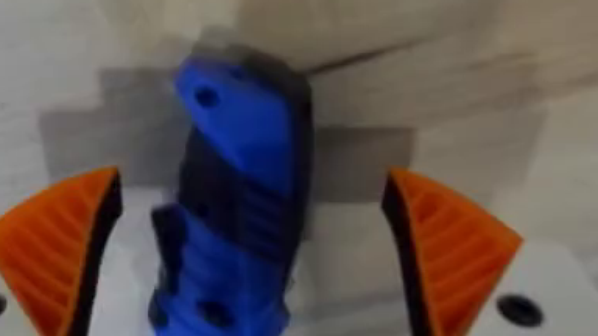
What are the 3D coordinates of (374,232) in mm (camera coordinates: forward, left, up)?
(260, -33, -29)

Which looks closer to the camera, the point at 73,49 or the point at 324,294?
the point at 73,49

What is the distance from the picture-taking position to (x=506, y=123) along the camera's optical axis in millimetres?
241

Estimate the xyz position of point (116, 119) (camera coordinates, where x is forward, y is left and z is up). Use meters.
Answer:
(0.217, 0.072, 0.019)

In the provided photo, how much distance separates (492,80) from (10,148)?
0.633 feet

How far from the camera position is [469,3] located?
212 mm

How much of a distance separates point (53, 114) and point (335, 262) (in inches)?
5.49

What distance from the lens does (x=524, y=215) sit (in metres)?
0.27

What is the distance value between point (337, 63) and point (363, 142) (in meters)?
0.04

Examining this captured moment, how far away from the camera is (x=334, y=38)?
21.2 cm

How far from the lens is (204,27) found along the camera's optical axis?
20.3cm

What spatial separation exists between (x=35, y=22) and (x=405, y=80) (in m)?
0.14

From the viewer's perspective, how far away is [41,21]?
195mm

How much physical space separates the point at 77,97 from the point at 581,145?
20.6 cm

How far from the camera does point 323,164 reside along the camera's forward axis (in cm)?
23.8

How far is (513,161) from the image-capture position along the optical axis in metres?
0.25

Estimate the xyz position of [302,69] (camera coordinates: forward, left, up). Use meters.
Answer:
(0.216, -0.001, 0.038)

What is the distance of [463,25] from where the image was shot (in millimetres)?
216

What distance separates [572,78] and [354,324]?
0.15 meters
